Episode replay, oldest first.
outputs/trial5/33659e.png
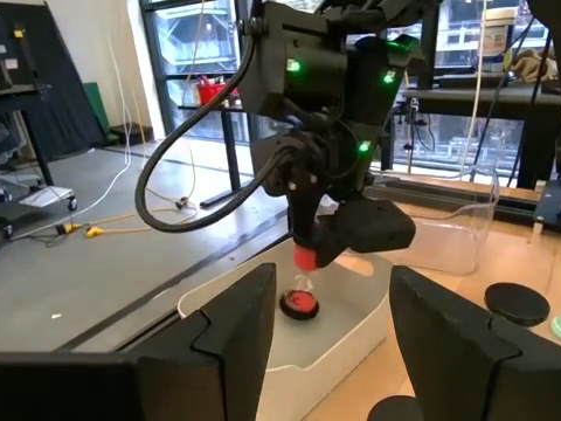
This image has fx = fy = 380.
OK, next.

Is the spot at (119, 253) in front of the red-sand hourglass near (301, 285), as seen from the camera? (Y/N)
N.
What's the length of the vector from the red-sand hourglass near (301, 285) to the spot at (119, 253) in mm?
Approximately 2283 mm.
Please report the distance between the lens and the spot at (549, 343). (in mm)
Approximately 61 mm.
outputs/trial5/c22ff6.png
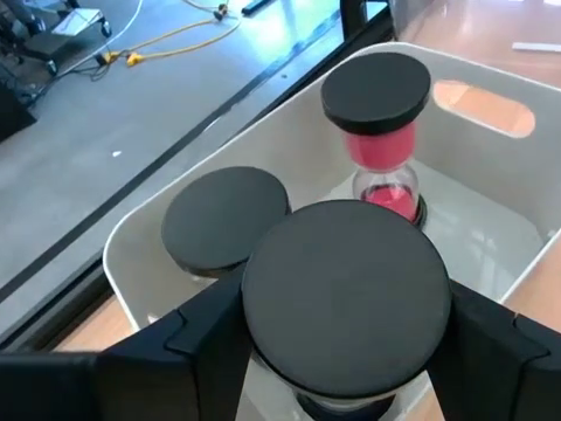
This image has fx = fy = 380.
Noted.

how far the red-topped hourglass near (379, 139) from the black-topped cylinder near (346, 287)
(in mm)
Approximately 97 mm.
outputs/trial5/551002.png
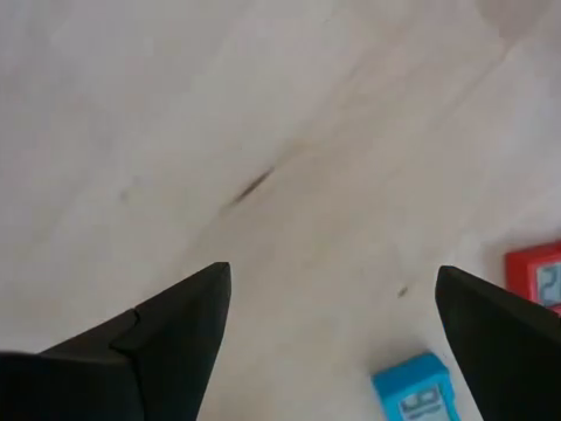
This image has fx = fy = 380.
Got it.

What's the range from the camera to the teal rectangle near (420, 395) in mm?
Approximately 184 mm.
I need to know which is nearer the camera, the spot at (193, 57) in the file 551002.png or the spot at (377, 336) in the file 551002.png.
The spot at (193, 57) in the file 551002.png.
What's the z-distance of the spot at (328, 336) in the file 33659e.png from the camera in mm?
Approximately 415 mm.
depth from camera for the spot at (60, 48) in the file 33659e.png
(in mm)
Approximately 4641 mm.
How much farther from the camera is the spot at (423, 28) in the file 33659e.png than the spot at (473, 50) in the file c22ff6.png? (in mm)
751 mm.
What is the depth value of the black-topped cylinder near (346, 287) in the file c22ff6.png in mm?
Approximately 84 mm.
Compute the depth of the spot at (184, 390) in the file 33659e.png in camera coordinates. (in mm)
Approximately 45 mm.
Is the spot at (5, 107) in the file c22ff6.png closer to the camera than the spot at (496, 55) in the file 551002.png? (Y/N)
N.
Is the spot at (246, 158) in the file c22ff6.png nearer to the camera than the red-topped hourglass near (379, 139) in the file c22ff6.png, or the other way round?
The red-topped hourglass near (379, 139) in the file c22ff6.png.
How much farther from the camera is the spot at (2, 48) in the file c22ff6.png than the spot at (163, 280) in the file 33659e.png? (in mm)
616 mm.
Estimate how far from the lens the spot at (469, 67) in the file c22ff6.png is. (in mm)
Approximately 192 mm.
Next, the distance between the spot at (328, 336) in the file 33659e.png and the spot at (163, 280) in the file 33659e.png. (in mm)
Approximately 1882 mm.
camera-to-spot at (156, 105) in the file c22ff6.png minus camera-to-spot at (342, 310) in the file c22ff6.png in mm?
Approximately 2031 mm.
